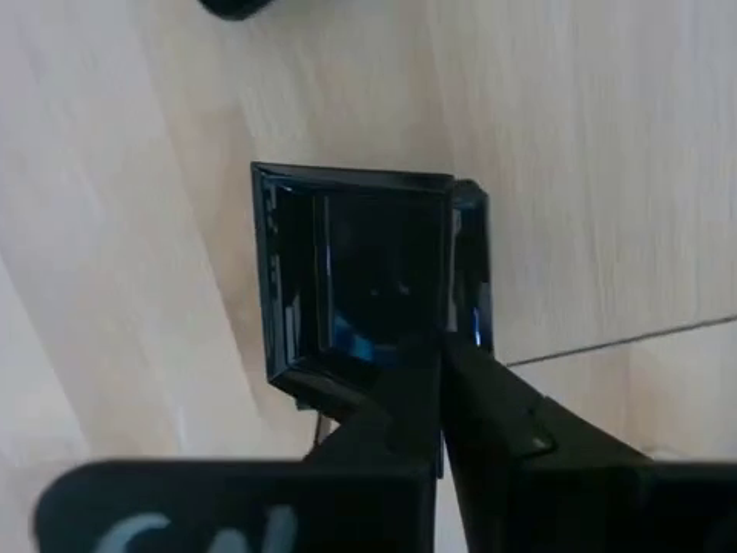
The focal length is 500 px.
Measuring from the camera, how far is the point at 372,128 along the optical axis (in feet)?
0.71

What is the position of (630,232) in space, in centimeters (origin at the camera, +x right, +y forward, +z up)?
(12.2, 23.0, 2.0)

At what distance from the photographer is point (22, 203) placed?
0.23 m

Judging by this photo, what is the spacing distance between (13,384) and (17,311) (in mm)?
44

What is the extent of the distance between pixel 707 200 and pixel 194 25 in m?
0.24

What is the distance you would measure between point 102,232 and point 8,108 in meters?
0.06

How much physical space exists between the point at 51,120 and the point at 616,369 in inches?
11.42

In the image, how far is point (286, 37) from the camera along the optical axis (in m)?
0.20

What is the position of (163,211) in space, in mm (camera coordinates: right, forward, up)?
(-93, 229, 30)

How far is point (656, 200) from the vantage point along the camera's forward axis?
0.23 m

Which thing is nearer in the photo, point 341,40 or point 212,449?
point 341,40

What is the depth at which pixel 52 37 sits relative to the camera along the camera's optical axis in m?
0.20

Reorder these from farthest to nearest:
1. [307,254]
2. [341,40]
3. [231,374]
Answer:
1. [231,374]
2. [341,40]
3. [307,254]

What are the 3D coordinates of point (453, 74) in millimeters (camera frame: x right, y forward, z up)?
(36, 208, 84)

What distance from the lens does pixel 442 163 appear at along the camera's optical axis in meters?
0.22

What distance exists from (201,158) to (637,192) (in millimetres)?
196

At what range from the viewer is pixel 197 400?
264mm

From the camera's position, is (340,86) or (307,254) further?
(340,86)

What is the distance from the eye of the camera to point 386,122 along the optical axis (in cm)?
21.4

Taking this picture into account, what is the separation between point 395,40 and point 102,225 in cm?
15.4

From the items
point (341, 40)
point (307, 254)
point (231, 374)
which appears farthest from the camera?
point (231, 374)

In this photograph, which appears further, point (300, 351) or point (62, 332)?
point (62, 332)

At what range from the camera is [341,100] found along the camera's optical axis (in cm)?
21.2
